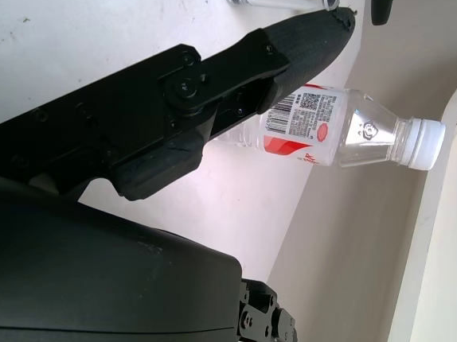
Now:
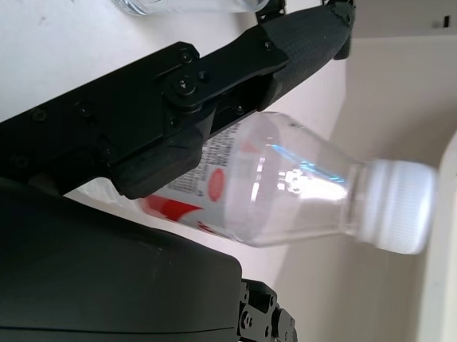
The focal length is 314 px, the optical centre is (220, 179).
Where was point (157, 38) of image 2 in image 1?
[244, 20]
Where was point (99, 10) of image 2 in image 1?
[218, 5]
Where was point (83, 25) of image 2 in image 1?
[209, 18]
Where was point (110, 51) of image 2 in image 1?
[220, 34]
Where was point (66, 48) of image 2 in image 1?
[200, 36]
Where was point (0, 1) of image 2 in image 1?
[177, 12]
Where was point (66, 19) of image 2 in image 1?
[202, 16]
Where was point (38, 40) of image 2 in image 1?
[189, 33]
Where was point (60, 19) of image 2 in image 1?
[200, 16]
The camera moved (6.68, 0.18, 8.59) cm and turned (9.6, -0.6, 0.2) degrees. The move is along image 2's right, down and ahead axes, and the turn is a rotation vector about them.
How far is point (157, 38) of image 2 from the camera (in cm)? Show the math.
Same point in image 1: (244, 20)
Lens distortion: small
With the camera's turn undone = (244, 20) rotated by (-9.6, 0.6, -0.2) degrees = (245, 81)
Parallax in x = 245 − 157 = 88 px
Pixels from centre = 245 − 220 = 25 px
Depth = (focal length × move right − pixels from centre × move ahead) ÷ parallax = (314 × 6.68 − 25 × 8.59) ÷ 88 = (2097.52 − 214.75) ÷ 88 = 1882.77 ÷ 88 = 21.4 cm
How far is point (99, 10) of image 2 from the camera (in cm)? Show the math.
Same point in image 1: (218, 5)
Lens distortion: small
With the camera's turn undone = (218, 5) rotated by (-9.6, 0.6, -0.2) degrees = (221, 68)
Parallax in x = 221 − 99 = 122 px
Pixels from centre = 221 − 220 = 1 px
Depth = (focal length × move right − pixels from centre × move ahead) ÷ parallax = (314 × 6.68 − 1 × 8.59) ÷ 122 = (2097.52 − 8.59) ÷ 122 = 2088.93 ÷ 122 = 17.1 cm
